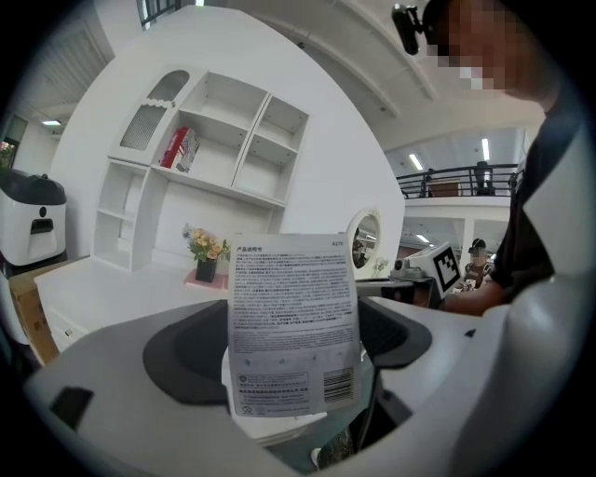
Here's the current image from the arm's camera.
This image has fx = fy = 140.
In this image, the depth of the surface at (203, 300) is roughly 51.1 cm.
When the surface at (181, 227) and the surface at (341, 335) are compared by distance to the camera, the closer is the surface at (341, 335).
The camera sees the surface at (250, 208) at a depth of 88.1 cm.
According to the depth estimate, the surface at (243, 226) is 87.3 cm from the camera.
